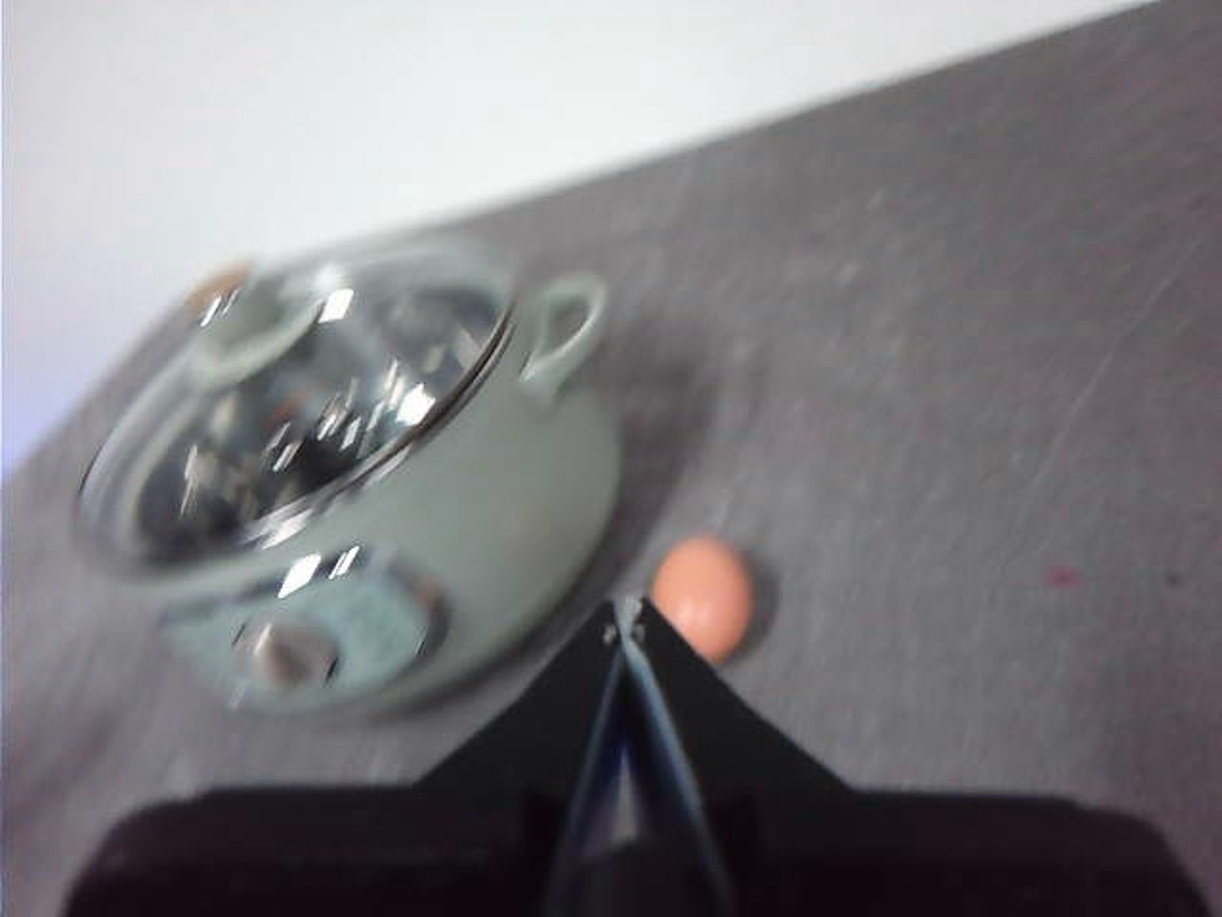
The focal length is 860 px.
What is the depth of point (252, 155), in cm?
89.2
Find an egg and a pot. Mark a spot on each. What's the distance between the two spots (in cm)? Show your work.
Egg: pixel (701, 595), depth ≈ 35.8 cm
Pot: pixel (413, 535), depth ≈ 34.4 cm
Difference across the image ≈ 11.9 cm
Depth difference = 35.8 − 34.4 = 1.4 cm
Distance = √(difference across the image² + depth difference²) = √(11.9² + 1.4²) = 12.0 cm
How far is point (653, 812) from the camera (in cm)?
10.0
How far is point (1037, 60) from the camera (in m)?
0.631
